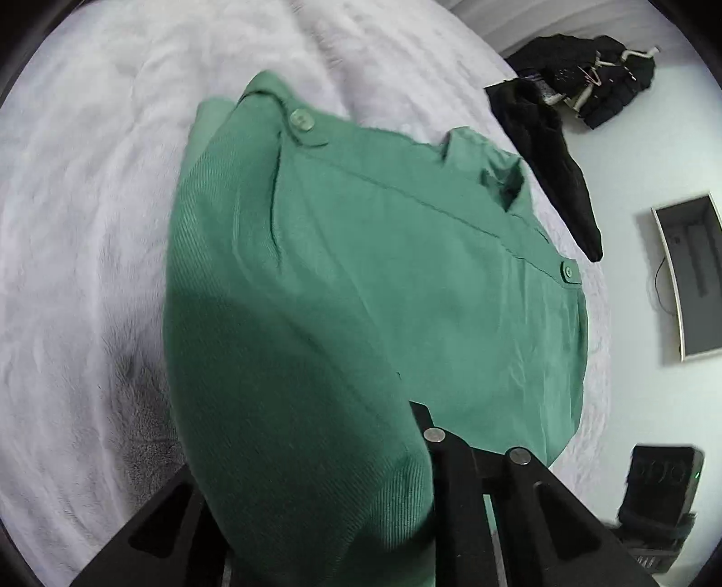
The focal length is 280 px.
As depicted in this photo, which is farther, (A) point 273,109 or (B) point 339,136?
(B) point 339,136

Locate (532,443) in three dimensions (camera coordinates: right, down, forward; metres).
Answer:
(0.167, 0.144, 0.205)

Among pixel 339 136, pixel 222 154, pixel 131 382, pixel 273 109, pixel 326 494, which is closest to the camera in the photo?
pixel 326 494

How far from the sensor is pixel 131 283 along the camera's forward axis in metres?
0.09

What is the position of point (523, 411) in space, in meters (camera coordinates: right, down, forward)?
(0.147, 0.104, 0.204)

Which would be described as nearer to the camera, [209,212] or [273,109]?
[209,212]

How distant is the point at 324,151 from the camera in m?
0.15

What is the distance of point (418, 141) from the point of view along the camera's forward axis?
21.2 cm

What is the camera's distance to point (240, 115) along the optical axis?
119 millimetres

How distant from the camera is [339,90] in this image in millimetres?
185

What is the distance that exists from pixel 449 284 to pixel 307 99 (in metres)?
0.17

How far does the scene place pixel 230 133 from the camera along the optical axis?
0.370ft

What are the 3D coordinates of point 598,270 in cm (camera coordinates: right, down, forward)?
(62.8, -7.1, 54.2)

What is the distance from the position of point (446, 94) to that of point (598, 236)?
0.52 m

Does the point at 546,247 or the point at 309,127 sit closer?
the point at 309,127

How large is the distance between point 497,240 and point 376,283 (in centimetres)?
13.3

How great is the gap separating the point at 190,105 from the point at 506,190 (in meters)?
0.31

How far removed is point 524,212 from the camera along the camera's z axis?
27.1 cm

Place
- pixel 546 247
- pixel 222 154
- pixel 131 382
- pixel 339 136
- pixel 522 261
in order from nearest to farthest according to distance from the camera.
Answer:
pixel 131 382 < pixel 222 154 < pixel 339 136 < pixel 522 261 < pixel 546 247

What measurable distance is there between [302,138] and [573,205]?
0.56 meters

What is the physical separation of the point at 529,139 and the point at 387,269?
1.448ft

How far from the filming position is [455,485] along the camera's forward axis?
0.05m

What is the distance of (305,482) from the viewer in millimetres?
53
